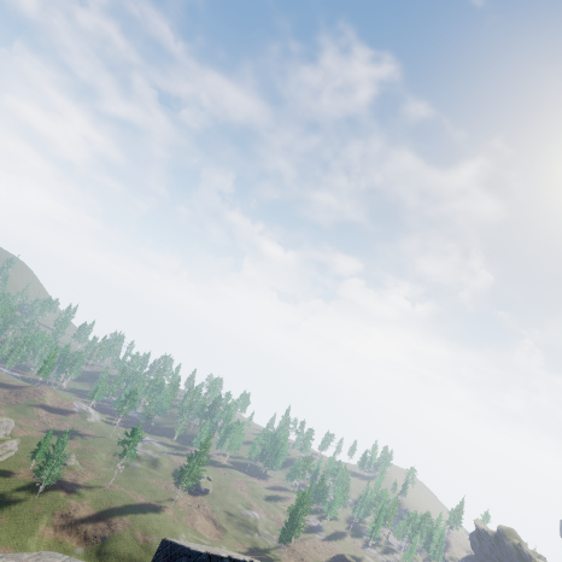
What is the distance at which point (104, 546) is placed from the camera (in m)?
59.6

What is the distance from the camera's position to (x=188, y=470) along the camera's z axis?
7894cm

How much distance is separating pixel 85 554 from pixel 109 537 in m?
4.12

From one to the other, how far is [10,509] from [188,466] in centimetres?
2964

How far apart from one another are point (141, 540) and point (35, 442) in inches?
1303

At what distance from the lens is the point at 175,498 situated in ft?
255

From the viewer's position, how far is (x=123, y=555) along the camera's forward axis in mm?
59142

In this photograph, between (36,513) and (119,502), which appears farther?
(119,502)

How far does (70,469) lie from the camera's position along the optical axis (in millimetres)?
74797

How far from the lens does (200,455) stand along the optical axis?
7985cm

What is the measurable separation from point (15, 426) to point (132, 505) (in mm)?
31187

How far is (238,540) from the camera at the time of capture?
3084 inches

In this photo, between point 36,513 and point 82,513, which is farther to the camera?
point 82,513

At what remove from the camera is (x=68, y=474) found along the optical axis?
72.2 m

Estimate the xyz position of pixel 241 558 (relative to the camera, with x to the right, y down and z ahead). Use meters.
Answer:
(-0.61, 4.73, 6.39)

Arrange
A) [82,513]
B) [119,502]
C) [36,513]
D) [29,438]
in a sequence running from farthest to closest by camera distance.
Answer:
[29,438], [119,502], [82,513], [36,513]

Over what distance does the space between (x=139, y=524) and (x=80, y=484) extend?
13.2 m

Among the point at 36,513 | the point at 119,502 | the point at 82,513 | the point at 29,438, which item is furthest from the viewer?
the point at 29,438

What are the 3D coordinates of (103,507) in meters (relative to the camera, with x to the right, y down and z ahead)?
(-29.92, 39.45, 67.49)

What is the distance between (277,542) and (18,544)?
44.5 metres

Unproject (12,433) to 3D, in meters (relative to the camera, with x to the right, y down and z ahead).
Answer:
(-51.59, 30.60, 78.73)

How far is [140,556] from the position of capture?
59.7 metres
